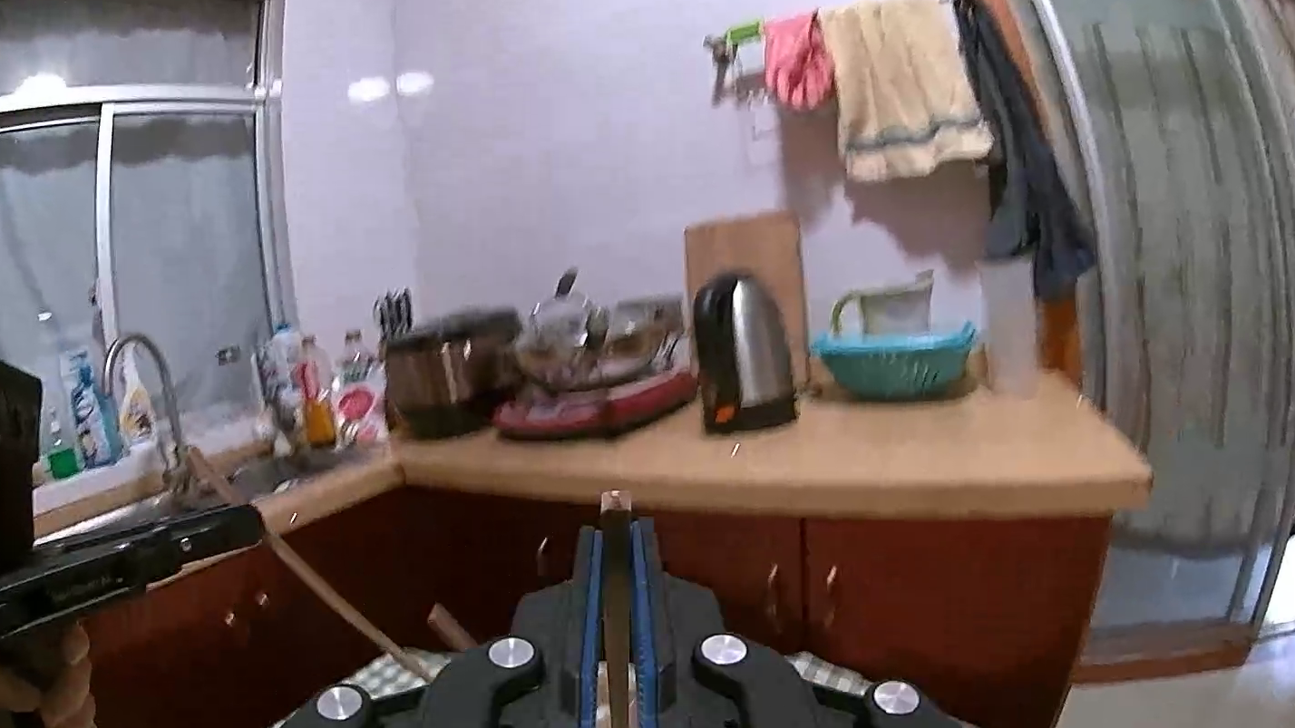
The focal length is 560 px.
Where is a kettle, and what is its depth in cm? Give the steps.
Location: (748, 387)
Opposite edges: (734, 271), (751, 429)
Size in pixels = √((751 − 734)² + (429 − 271)²) = 159 px
Physical size ≈ 22.5 cm
Depth = focal length × physical size ÷ size in pixels = 560 × 22.5 ÷ 159 = 79.2 cm
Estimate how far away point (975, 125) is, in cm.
72.0
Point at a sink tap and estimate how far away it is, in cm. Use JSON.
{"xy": [174, 465], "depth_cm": 92.9}
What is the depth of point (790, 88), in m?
0.864
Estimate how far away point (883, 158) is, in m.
0.857
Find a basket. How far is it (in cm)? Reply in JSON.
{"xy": [905, 367], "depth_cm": 75.2}
